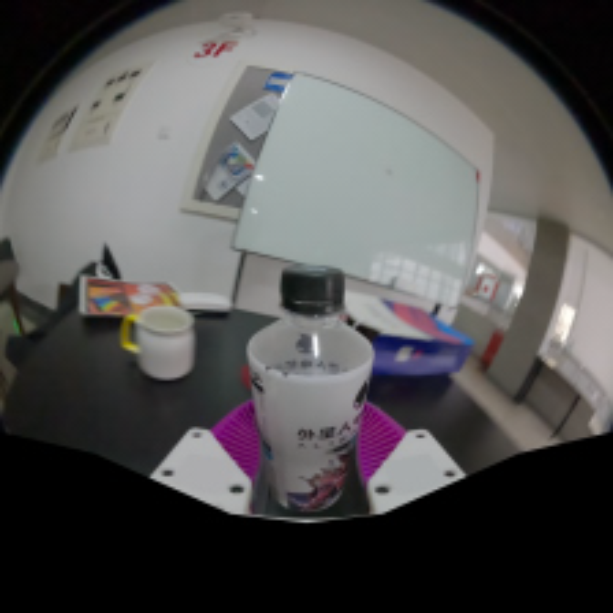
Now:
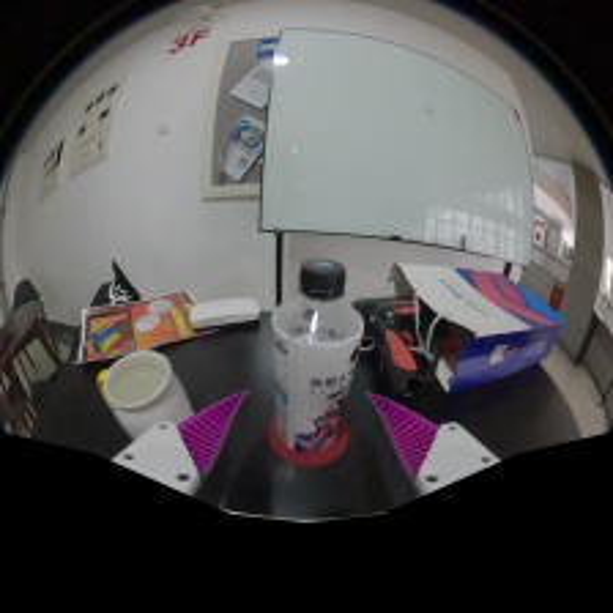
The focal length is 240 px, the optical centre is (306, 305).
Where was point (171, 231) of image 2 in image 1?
[146, 231]
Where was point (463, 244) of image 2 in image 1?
[393, 283]
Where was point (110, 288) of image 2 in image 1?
[98, 267]
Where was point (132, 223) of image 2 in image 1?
[114, 214]
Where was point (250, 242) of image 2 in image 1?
[214, 257]
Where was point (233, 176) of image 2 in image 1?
[212, 196]
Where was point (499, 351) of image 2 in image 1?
[405, 352]
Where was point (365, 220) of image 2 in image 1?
[315, 254]
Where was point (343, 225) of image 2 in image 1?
[297, 256]
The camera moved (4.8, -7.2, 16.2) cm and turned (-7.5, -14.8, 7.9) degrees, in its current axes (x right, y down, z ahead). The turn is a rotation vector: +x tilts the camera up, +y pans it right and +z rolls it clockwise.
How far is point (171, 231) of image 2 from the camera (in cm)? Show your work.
Match in image 1: (146, 231)
Lens distortion: too large to triangulate
Depth: about 107.7 cm
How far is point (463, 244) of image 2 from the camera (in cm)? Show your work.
Match in image 1: (393, 283)
Lens distortion: too large to triangulate
Depth: about 70.0 cm
